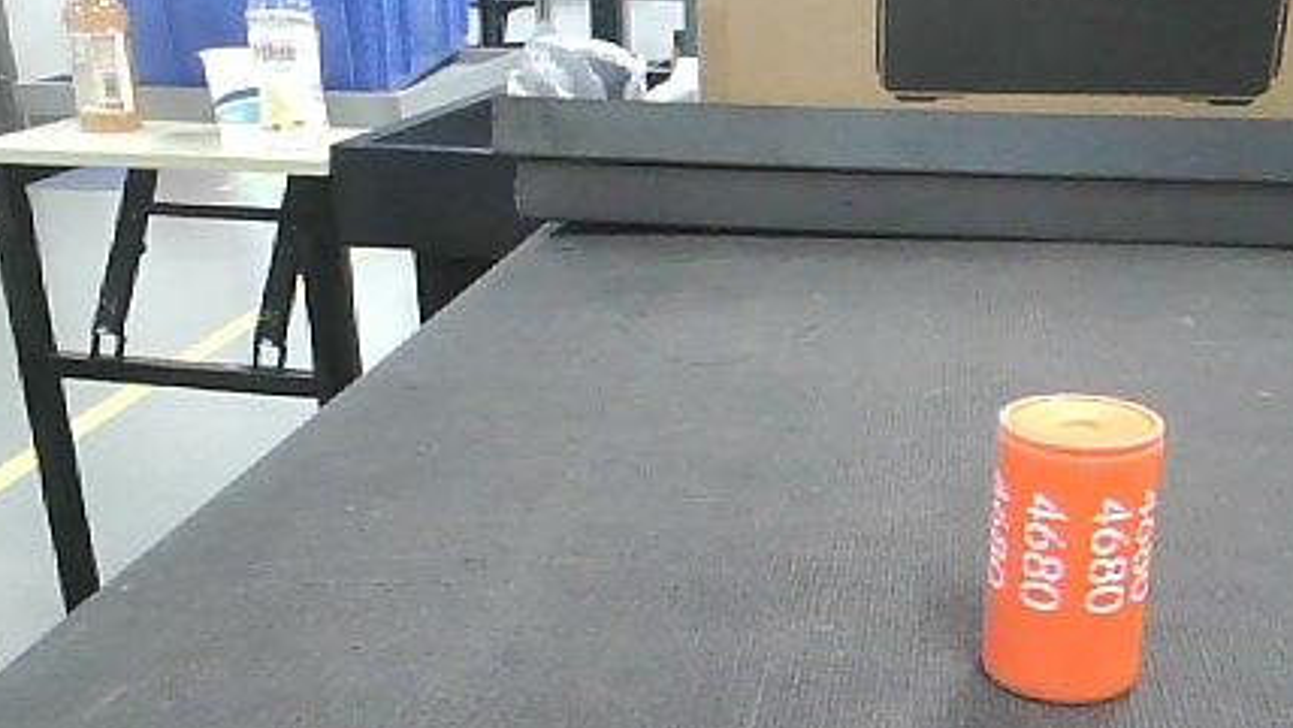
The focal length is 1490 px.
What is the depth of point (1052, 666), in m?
0.422
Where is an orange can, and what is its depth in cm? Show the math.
Location: (1080, 460)
Endpoints: (1055, 702), (1086, 395)
Span in pixels = √((1086 - 1055)² + (702 - 395)²) = 309 px
Real span ≈ 8.8 cm
Distance = focal length · real span / span in pixels = 1490 · 8.8 / 309 = 42.4 cm
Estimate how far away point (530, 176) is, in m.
0.967
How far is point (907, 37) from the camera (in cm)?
92.1
